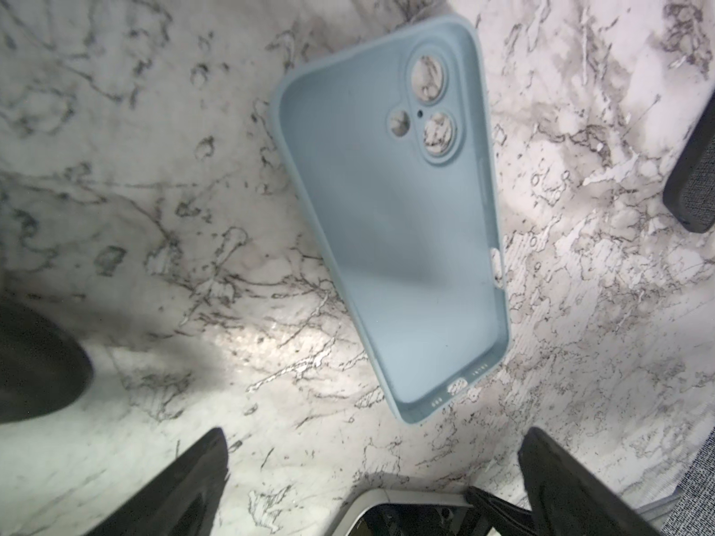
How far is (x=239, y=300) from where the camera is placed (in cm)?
10.7

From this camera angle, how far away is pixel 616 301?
0.695ft

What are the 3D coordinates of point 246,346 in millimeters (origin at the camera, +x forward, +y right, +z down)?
(112, -40, 27)

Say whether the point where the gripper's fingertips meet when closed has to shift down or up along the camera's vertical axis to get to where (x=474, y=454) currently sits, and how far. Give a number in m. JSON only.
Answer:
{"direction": "down", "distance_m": 0.065}

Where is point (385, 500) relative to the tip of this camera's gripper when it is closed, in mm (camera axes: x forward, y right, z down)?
(63, 11, 62)

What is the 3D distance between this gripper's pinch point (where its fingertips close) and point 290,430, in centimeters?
5.2

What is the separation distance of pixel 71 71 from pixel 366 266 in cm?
9.6

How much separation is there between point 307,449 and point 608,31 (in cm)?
22.8

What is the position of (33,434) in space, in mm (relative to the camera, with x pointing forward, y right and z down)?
(94, -98, 47)

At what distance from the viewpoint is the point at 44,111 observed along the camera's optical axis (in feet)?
0.249

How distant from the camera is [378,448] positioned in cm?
15.8

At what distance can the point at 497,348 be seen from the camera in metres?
0.163

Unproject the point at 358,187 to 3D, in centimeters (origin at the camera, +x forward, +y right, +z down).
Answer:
(11.1, 0.1, -2.8)

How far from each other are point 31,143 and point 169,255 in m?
0.037

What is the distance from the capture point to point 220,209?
0.096 m

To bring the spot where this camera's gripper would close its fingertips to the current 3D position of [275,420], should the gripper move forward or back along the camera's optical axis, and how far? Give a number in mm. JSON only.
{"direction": "forward", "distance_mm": 34}

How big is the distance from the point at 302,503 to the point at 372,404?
0.058 m

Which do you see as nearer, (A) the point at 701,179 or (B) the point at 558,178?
(B) the point at 558,178

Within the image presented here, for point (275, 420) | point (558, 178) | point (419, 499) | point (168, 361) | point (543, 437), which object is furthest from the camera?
point (419, 499)

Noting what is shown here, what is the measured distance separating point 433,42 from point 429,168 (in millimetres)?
40

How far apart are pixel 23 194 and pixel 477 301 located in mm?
164

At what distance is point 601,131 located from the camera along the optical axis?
0.500ft

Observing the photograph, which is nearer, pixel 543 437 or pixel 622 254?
pixel 543 437

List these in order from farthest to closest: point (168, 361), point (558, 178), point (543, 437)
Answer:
point (558, 178), point (168, 361), point (543, 437)

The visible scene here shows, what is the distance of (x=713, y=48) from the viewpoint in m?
0.169

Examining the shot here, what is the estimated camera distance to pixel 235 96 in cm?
8.9
